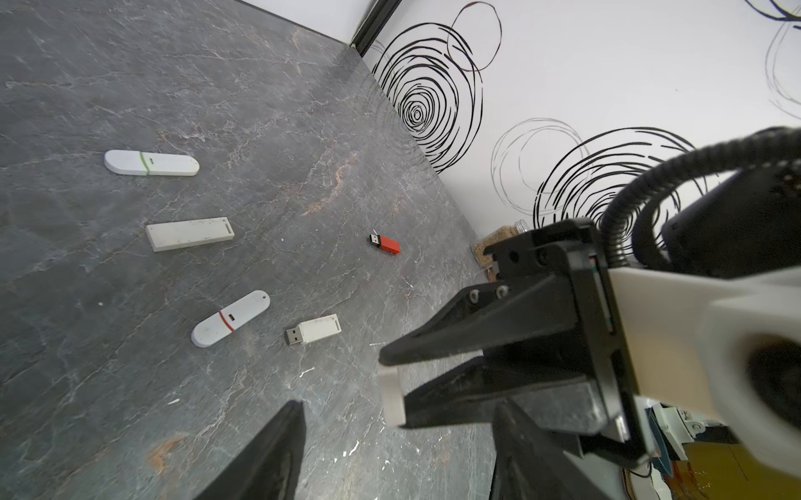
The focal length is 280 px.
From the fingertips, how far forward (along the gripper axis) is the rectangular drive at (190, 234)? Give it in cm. 14.0 centimeters
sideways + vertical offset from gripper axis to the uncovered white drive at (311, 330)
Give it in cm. 7.8 centimeters left and 8.7 centimeters down
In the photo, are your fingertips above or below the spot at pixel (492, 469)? above
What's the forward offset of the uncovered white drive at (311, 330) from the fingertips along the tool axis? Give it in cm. 13.6 centimeters
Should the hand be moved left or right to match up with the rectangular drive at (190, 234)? left
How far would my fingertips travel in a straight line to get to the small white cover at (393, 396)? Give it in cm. 0.9 centimeters
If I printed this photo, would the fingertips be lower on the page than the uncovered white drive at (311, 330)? yes
